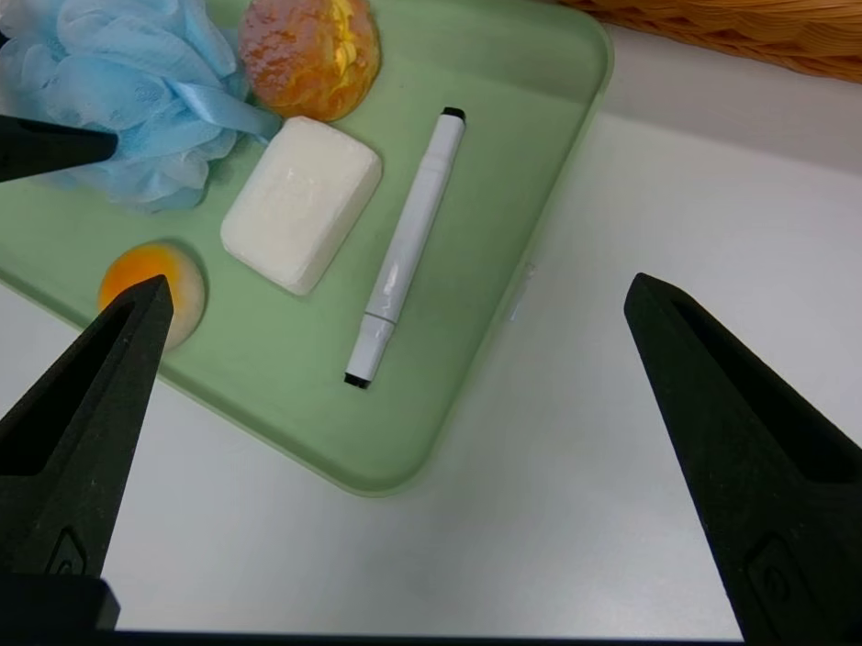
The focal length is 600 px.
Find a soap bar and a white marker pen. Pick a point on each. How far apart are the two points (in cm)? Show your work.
Soap bar: at (314, 181), depth ~ 31.4 cm
White marker pen: at (383, 309), depth ~ 30.0 cm
Gap across the image ~ 7.7 cm
Depth gap = 31.4 - 30.0 = 1.4 cm
Straight-line distance = sqrt(gap across the image**2 + depth gap**2) = sqrt(7.7**2 + 1.4**2) = 7.8 cm
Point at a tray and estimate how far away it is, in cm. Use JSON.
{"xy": [501, 57], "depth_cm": 32.0}
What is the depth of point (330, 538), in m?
0.30
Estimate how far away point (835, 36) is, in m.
0.23
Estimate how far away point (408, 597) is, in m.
0.29
